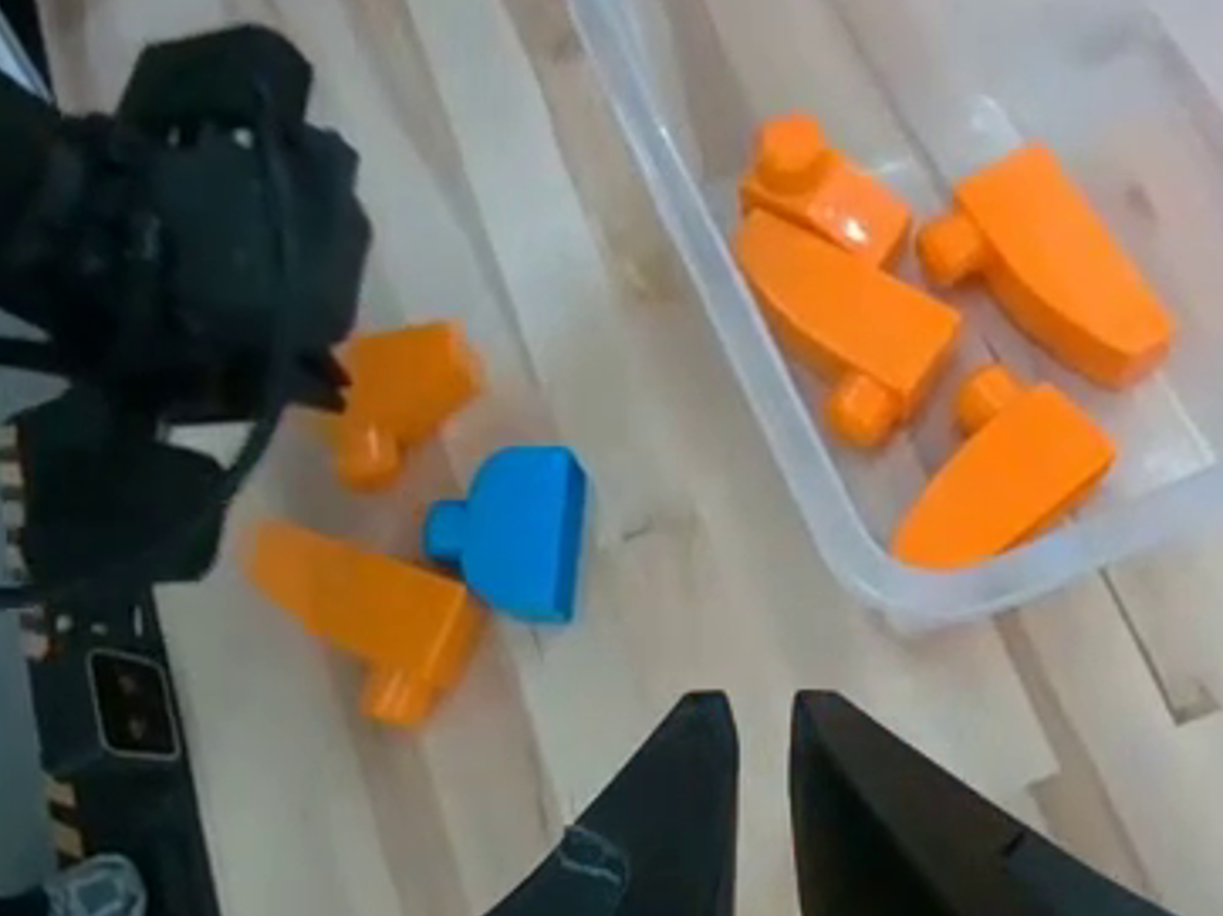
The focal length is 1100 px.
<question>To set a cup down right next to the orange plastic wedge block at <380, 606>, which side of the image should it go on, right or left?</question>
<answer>left</answer>
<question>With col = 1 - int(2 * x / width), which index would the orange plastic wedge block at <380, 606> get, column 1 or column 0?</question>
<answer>column 1</answer>
